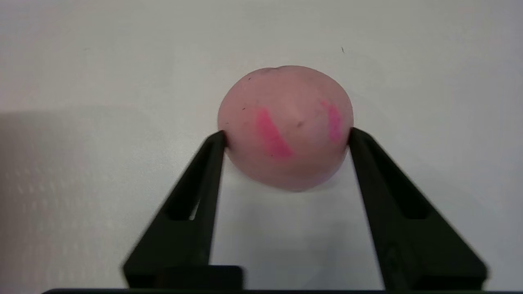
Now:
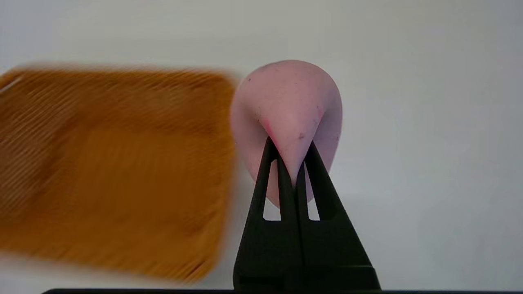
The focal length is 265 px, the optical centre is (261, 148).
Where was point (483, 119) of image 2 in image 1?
[457, 39]
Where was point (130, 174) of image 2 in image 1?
out of view
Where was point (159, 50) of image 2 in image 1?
out of view
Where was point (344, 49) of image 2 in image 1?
out of view
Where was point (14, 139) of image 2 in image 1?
out of view
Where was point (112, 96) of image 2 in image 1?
out of view
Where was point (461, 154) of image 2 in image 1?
[428, 113]
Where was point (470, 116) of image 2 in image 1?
[437, 38]
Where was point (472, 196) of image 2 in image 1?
[450, 189]
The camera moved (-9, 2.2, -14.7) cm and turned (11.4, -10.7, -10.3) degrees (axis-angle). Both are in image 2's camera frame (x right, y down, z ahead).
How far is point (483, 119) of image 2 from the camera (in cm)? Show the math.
In image 1: (457, 39)
Lens distortion: small
Without the rotation = (457, 39) rotated by (-11.4, 10.7, 10.3) degrees = (548, 128)
Shift in x = 548 - 483 = 65 px
Pixels from centre = 548 - 261 = 287 px
Depth = (focal length * move right - pixels from centre * move ahead) / shift = (265 * (-9) - 287 * (-14.7)) / 65 = (-2385 - (-4218.9)) / 65 = 1833.9 / 65 = 28.2 cm
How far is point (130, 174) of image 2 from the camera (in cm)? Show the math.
In image 1: out of view, so can't triangulate
Depth by eye ≈ 31.4 cm
